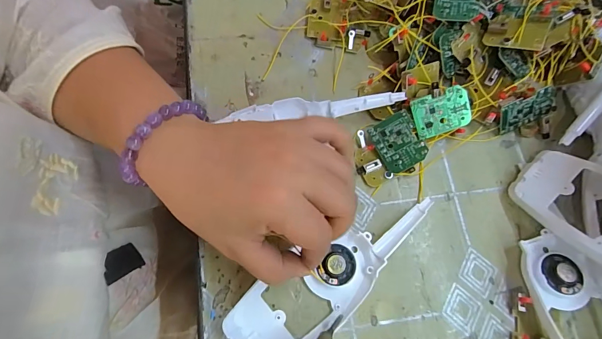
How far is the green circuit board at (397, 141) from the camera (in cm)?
26.8
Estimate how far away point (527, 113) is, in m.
0.27
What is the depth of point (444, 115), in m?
0.27
